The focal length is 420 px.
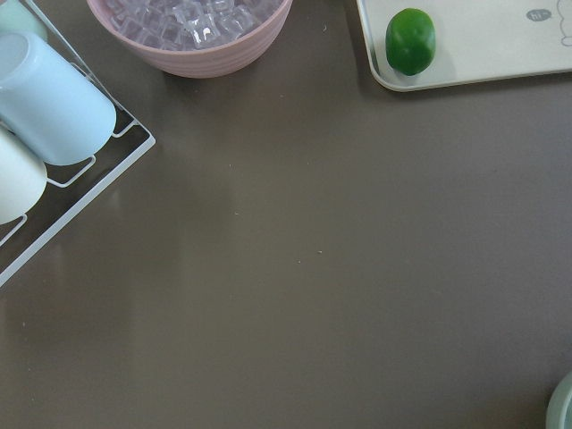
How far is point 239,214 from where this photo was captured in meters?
0.410

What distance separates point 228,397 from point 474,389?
0.714 ft

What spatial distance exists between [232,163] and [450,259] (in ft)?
0.766

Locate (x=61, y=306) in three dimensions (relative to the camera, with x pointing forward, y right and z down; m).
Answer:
(0.389, -0.211, 0.084)

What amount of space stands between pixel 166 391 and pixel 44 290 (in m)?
0.152

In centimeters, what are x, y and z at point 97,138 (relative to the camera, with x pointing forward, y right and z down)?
(33.1, -15.0, -6.2)

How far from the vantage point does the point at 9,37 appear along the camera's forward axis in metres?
0.281

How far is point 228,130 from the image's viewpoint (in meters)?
0.433

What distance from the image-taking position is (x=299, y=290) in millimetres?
390

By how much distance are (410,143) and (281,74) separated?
0.511 ft

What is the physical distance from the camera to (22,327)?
38.5 cm

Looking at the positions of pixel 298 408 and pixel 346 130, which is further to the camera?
pixel 346 130

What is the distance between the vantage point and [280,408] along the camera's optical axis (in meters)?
0.365

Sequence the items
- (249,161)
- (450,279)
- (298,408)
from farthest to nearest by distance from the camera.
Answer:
(249,161) → (450,279) → (298,408)

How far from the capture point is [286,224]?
40.6 cm

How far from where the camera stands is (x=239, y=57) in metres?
0.381

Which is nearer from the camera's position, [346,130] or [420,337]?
[420,337]

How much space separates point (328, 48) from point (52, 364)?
41.8 centimetres

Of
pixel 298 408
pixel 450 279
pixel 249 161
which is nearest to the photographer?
pixel 298 408

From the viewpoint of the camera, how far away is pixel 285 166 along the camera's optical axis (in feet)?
1.384

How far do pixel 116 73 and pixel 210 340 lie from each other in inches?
11.86

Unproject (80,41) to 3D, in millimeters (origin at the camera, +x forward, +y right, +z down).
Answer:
(462, -229, -196)
